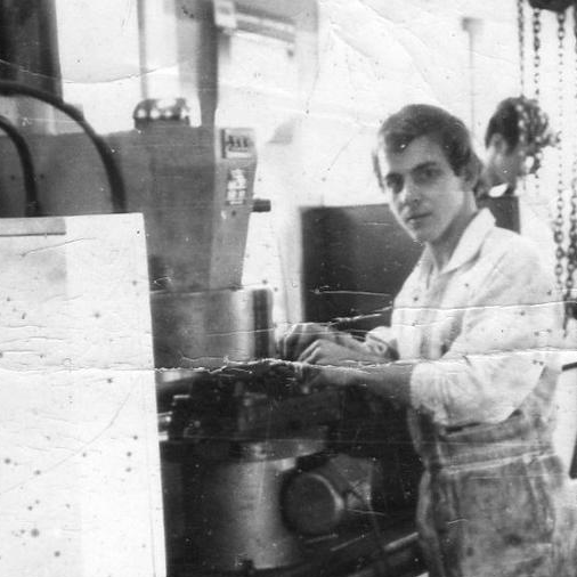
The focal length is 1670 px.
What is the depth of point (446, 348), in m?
4.058
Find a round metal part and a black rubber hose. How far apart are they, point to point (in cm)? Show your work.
Round metal part: at (242, 505), depth ≈ 422.2 cm
Black rubber hose: at (43, 98), depth ≈ 416.3 cm
Offset in the image plane ≈ 113.2 cm
Depth offset = 422.2 - 416.3 = 5.9 cm
Total distance = √(offset in the image plane² + depth offset²) = √(113.2² + 5.9²) = 113.4 cm
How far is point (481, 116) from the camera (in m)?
3.985
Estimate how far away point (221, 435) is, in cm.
418.2
